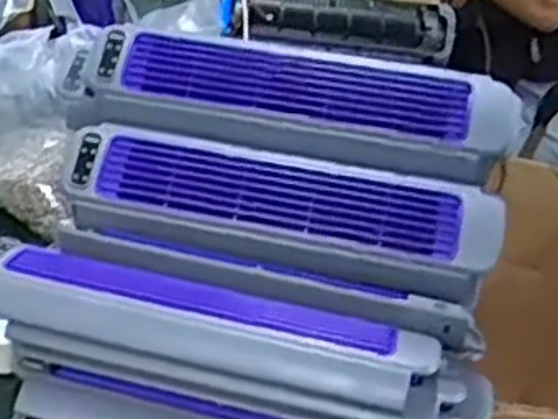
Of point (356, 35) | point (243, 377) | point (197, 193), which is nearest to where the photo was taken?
point (243, 377)

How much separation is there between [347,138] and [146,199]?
0.492ft

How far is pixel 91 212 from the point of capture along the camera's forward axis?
674 millimetres

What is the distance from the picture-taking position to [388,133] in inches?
26.70

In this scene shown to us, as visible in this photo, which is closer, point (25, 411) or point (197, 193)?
point (25, 411)

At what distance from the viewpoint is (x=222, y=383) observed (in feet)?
1.975

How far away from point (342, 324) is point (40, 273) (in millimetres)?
198

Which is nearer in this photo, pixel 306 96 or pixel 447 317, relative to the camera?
pixel 447 317

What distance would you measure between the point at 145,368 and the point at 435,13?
0.766 meters

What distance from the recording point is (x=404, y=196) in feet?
2.196

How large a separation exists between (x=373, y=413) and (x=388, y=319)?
6.4 centimetres

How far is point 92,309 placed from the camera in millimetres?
596

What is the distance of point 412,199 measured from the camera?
67.0cm

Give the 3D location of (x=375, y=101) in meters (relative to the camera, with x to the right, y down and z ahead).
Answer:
(0.069, -0.078, 0.690)

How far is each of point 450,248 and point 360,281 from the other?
65 millimetres

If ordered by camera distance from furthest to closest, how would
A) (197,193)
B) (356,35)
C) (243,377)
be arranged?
1. (356,35)
2. (197,193)
3. (243,377)

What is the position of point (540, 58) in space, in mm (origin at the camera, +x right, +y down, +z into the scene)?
(422, -244, 1567)

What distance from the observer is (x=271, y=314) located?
0.622 m

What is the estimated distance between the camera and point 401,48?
123.4 cm

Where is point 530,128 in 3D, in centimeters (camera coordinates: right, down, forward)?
(39.5, -12.7, 152.6)

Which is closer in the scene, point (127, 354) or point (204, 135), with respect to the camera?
point (127, 354)

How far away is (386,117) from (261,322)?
17.8 cm

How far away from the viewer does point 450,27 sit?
122.2cm
